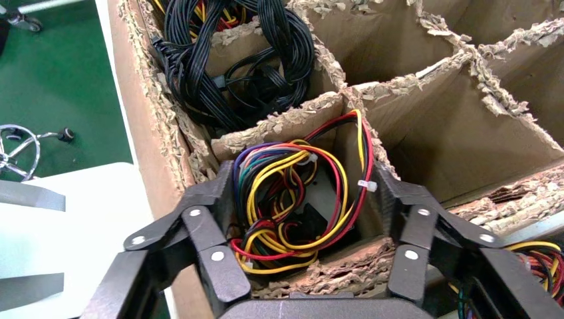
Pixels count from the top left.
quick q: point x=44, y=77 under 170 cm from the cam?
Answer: yes
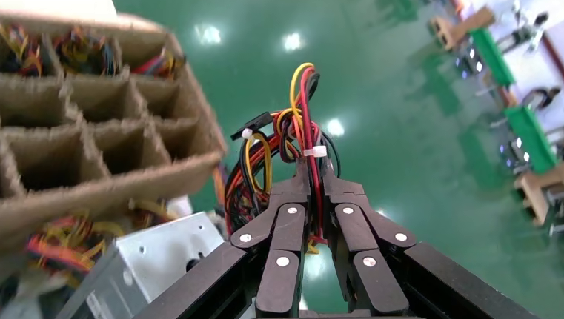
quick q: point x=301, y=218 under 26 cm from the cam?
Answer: yes
